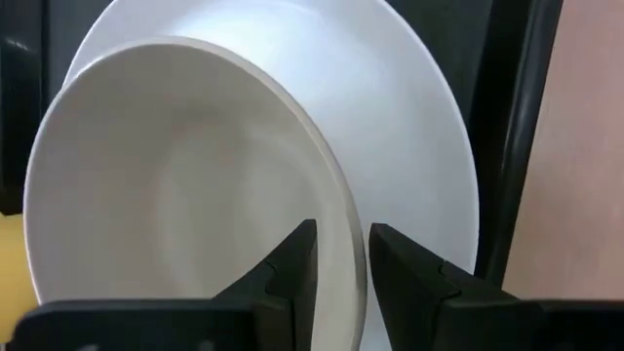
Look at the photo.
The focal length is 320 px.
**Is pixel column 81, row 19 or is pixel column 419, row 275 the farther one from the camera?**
Pixel column 81, row 19.

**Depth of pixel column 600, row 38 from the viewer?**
5.8 in.

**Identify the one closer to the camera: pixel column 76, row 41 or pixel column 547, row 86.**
Pixel column 547, row 86.

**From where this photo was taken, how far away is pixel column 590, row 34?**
5.8 in.

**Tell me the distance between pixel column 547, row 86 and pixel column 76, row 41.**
12.9 in.

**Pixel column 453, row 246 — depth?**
5.6 in.

